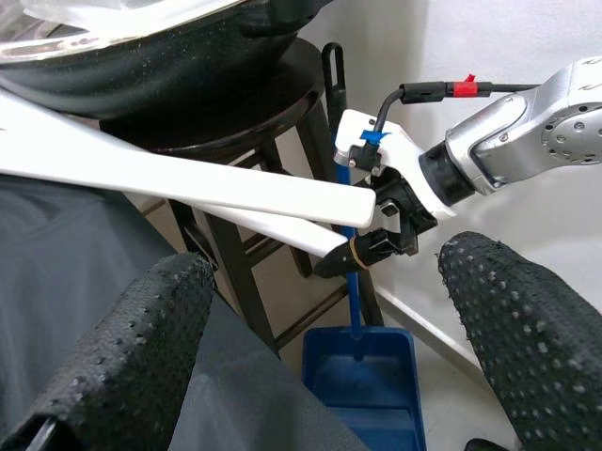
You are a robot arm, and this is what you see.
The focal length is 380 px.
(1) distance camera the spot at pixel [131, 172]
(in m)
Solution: Around 0.310m.
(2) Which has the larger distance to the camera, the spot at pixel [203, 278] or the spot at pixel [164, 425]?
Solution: The spot at pixel [203, 278] is further.
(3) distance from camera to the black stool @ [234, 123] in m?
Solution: I'd estimate 0.390m.
